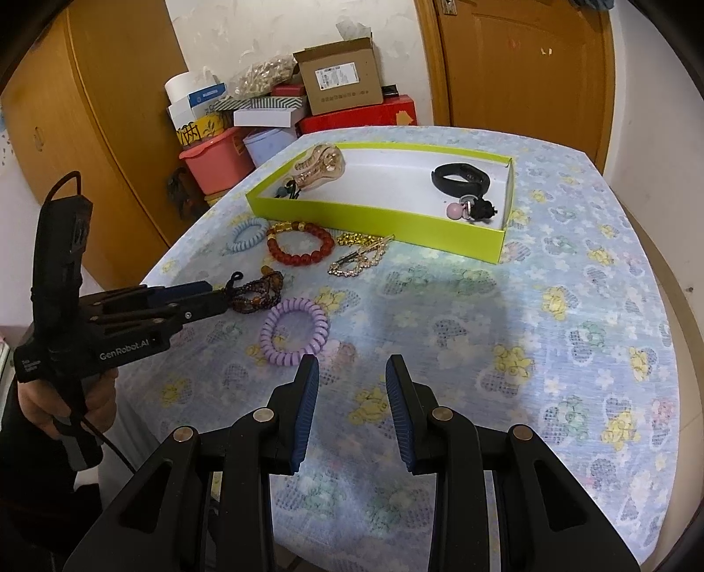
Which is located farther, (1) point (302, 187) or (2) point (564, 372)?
(1) point (302, 187)

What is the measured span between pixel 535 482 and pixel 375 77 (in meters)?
0.961

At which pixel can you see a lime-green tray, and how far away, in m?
(374, 219), 0.219 m

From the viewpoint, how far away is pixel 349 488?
0.379 ft

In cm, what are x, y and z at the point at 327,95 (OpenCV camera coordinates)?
(-7.2, -65.4, 71.1)

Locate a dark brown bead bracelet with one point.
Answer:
[258, 292]

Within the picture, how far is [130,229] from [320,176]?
727 mm

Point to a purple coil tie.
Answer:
(295, 331)

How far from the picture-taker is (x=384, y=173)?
31.4cm

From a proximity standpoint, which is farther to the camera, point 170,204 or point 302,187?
point 170,204

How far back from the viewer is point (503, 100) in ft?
2.315

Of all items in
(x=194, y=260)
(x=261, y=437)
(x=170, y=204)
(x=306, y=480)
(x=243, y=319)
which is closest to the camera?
(x=261, y=437)

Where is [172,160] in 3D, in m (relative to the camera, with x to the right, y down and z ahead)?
(-0.642, -0.489, 0.742)

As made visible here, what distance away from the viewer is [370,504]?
0.354ft

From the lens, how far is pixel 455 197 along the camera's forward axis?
250 mm

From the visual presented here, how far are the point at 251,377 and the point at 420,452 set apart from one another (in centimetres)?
13.8

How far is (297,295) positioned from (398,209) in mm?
132

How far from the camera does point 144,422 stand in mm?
157

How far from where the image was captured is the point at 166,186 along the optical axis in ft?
2.414

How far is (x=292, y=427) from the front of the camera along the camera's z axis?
0.243 ft
